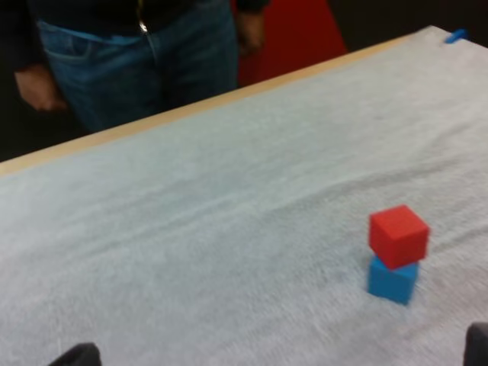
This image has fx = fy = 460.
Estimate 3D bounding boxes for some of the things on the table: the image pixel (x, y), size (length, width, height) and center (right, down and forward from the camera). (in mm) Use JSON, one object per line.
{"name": "blue cube", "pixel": [397, 285], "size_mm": [39, 17, 42], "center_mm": [130, 89, 406]}

